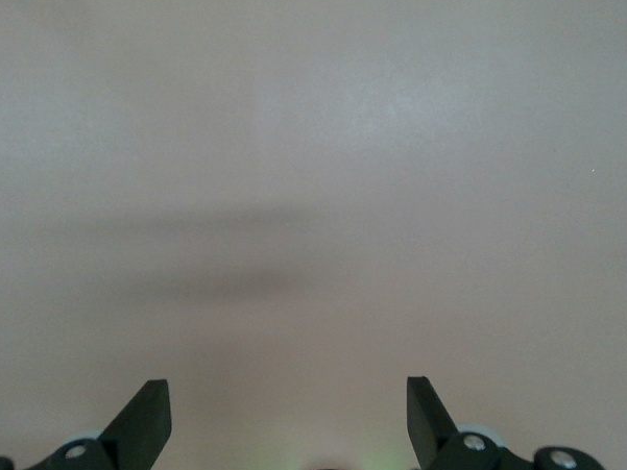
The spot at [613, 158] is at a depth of 58.8 cm.
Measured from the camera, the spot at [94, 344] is 67.7 cm away.
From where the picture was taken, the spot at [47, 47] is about 58.2 cm away.
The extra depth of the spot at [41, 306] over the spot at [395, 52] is 9.7 cm.
